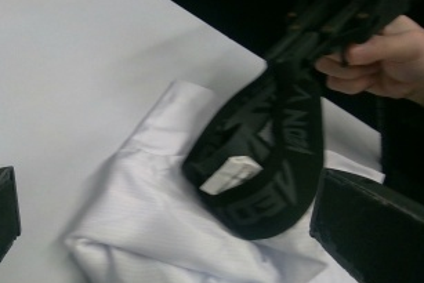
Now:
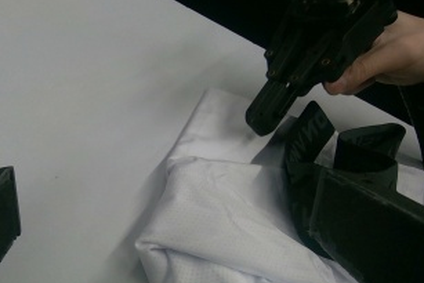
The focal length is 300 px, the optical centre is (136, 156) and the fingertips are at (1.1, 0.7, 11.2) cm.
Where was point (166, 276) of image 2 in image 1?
[107, 275]
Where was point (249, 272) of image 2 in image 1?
[195, 271]
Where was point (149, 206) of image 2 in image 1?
[91, 198]
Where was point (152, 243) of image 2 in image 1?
[83, 238]
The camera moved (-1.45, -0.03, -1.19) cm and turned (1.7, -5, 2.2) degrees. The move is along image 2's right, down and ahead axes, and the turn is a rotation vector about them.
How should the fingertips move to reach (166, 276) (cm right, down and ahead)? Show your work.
Match in image 1: (107, 275)
Lens distortion: small
Corrected for the turn = (107, 275) rotated by (-1.7, 5, -2.2) degrees = (138, 285)
Disparity in x = 138 - 166 = -28 px
Pixels from centre = 138 - 136 = 2 px
Depth = (focal length · move right - pixels from centre · move ahead) / disparity = (300 · (-1.45) - 2 · (-1.19)) / (-28) = (-435 - (-2.38)) / (-28) = -432.62 / (-28) = 15.5 cm
Right of the camera = (x - centre x) · depth / focal length = (166 - 136) · 15.5 / 300 = 1.6 cm
Down from the camera = (y - centre y) · depth / focal length = (276 - 156) · 15.5 / 300 = 6.2 cm
From the fingertips = (right, down, depth) - fingertips = (1.6, 6.2, 15.5) - (1.1, 0.7, 11.2) = (0.5, 5.5, 4.3) cm
Between the fingers? no
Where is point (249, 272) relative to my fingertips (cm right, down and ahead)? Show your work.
Match in image 1: (195, 271)
Lens distortion: small
Corrected for the turn = (195, 271) rotated by (-1.7, 5, -2.2) degrees = (228, 281)
Disparity in x = 228 - 249 = -21 px
Pixels from centre = 228 - 136 = 92 px
Depth = (focal length · move right - pixels from centre · move ahead) / disparity = (300 · (-1.45) - 92 · (-1.19)) / (-21) = (-435 - (-109.48)) / (-21) = -325.52 / (-21) = 15.5 cm
Right of the camera = (x - centre x) · depth / focal length = (249 - 136) · 15.5 / 300 = 5.8 cm
Down from the camera = (y - centre y) · depth / focal length = (272 - 156) · 15.5 / 300 = 6.0 cm
From the fingertips = (right, down, depth) - fingertips = (5.8, 6.0, 15.5) - (1.1, 0.7, 11.2) = (4.7, 5.3, 4.3) cm
Between the fingers? no
